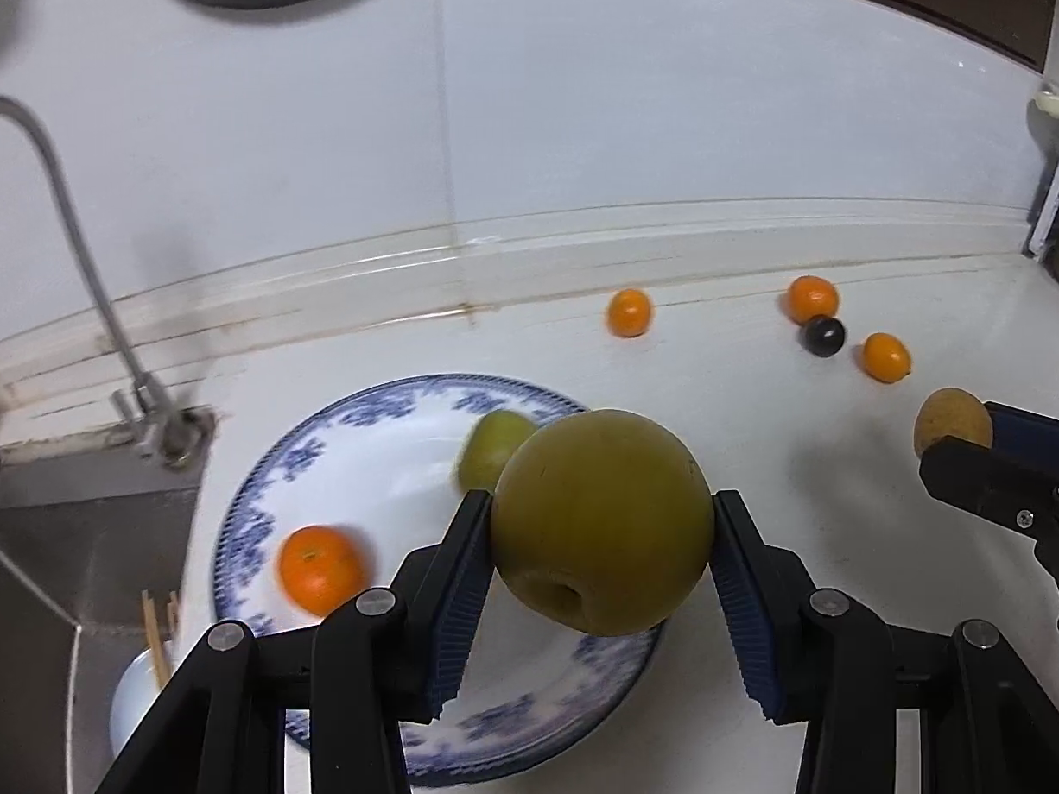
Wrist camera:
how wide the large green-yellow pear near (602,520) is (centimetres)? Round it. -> 5 centimetres
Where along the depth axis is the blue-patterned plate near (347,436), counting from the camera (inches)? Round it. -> 10 inches
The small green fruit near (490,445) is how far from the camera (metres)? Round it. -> 0.22 metres
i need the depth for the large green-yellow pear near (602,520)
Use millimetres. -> 97 millimetres
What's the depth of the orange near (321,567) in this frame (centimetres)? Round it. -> 18 centimetres
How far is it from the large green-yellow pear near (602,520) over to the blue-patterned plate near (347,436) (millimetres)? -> 219 millimetres
